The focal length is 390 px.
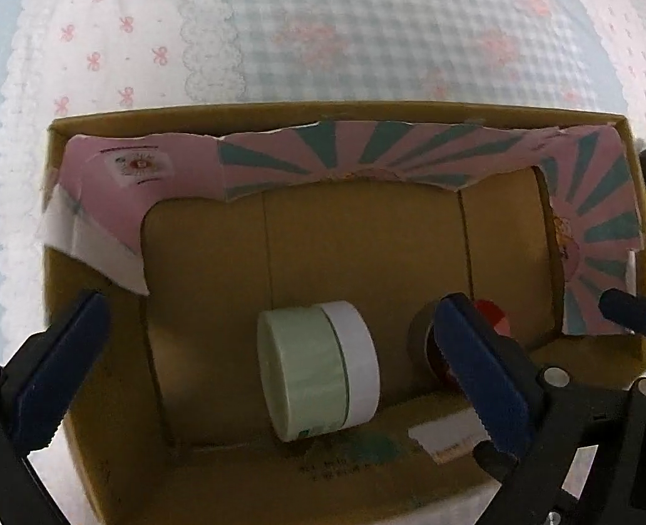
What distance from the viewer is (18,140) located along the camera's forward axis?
0.183 m

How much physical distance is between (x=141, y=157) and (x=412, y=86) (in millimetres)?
196

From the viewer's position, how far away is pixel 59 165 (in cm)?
11.4

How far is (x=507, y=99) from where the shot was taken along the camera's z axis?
0.891 feet

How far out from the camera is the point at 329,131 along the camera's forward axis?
14.8 centimetres

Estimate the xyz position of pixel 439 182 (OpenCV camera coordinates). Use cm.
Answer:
(7.5, -4.8, 23.3)

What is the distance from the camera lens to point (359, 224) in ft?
0.759

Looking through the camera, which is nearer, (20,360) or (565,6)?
(20,360)

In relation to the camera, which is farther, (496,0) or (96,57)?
(496,0)

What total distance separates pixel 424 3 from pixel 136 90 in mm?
237

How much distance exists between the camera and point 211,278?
8.29 inches

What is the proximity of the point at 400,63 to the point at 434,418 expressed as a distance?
0.776 feet

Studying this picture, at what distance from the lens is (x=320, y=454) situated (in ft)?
0.618

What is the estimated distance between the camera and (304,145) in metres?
0.156

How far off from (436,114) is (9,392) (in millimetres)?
177

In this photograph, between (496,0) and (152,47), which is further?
(496,0)

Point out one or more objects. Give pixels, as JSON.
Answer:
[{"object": "cardboard box", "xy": [124, 509]}]

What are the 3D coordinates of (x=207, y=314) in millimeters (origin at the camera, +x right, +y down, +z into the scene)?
(-64, 31, 210)
